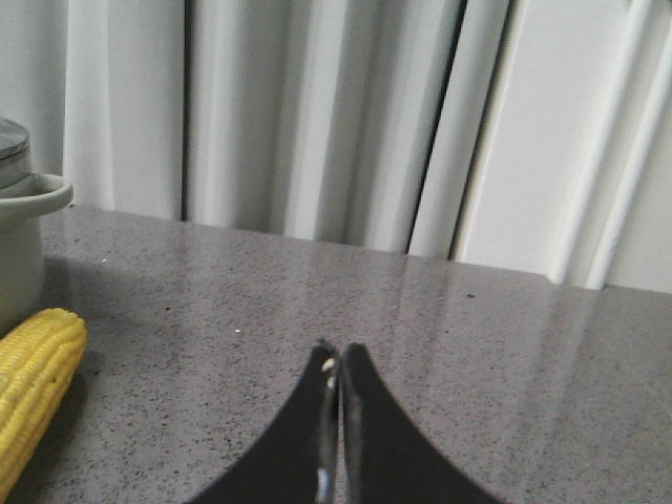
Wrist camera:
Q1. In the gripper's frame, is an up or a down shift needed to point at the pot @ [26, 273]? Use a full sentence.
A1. In the gripper's own frame, pointing straight at the pot @ [26, 273] requires the gripper to move down.

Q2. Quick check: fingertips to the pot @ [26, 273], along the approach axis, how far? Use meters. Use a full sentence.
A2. Counting only the direction the gripper points, the pot @ [26, 273] is ahead of the jaw tips by 0.220 m.

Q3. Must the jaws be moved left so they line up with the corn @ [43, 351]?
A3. yes

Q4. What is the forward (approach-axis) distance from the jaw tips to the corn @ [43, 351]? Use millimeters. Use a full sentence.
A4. Along where the gripper points, the separation between its tips and the corn @ [43, 351] is 158 mm.

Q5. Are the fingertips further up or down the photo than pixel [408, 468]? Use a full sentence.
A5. In the photo, the fingertips appear further up.

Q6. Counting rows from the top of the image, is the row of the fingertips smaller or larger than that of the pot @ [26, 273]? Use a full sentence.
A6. The row number is larger for the fingertips.

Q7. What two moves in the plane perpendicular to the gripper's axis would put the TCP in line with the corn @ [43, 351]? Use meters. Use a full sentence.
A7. In the gripper's frame, pointing the fingers straight at the corn @ [43, 351] calls for a shift of 0.167 m left and 0.091 m down.

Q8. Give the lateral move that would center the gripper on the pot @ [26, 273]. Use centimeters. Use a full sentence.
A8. The left/right gap between the gripper fingers and the pot @ [26, 273] measures 20.6 cm left.

